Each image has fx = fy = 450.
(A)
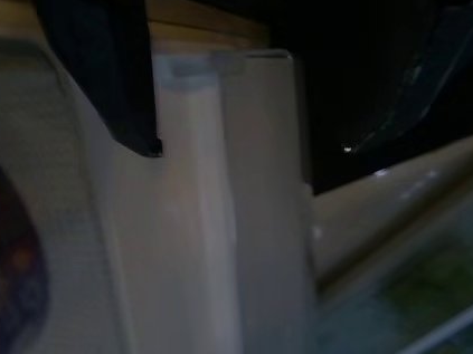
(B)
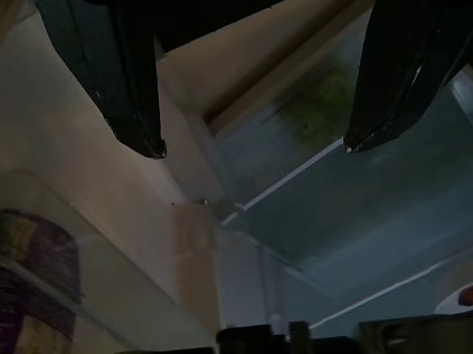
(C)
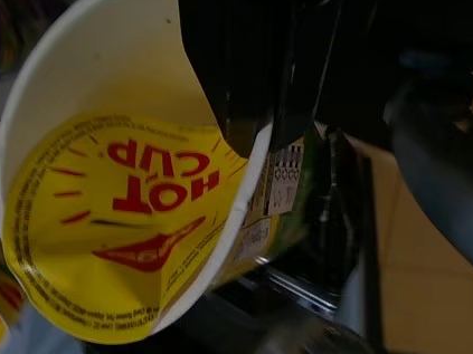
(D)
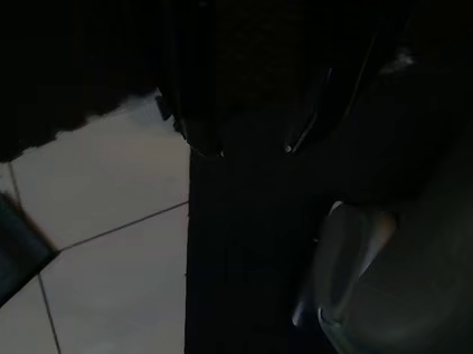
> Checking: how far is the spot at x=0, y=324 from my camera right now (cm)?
56.0 centimeters
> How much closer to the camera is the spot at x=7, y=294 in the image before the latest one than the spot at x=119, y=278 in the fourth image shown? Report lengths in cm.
22.9 centimeters
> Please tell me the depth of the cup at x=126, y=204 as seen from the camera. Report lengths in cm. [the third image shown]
14.1 centimeters
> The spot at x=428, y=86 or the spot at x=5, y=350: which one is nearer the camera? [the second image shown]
the spot at x=428, y=86
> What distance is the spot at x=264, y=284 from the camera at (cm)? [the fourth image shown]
58.6 centimeters
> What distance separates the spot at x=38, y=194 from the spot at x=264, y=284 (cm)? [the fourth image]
34.5 centimeters
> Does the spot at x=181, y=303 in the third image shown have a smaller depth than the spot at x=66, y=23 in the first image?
no
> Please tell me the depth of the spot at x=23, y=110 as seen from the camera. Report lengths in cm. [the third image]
12.4 centimeters
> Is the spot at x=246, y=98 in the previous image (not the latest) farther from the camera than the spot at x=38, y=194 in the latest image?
no
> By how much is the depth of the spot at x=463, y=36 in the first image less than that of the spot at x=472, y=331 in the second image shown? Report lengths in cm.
13.7 centimeters
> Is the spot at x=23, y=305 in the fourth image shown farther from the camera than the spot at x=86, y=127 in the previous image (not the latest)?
yes
